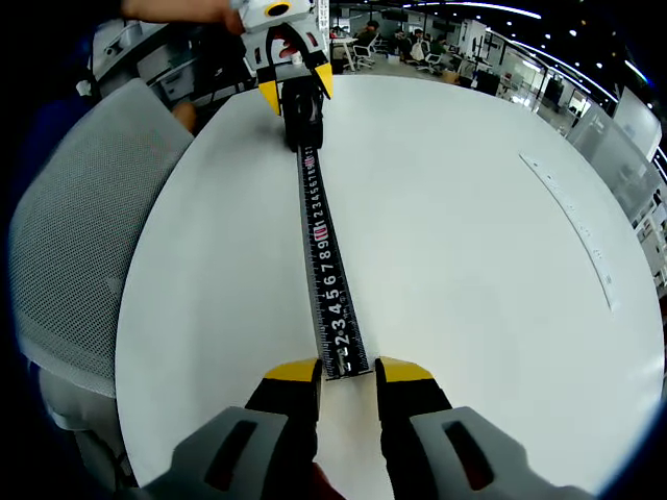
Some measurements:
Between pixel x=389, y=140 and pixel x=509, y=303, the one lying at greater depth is pixel x=389, y=140.
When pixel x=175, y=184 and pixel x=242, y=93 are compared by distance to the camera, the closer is pixel x=175, y=184.
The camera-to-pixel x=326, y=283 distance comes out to fourteen centimetres.
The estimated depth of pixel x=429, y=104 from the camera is thirty-five centimetres.
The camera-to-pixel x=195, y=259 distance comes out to seventeen centimetres.
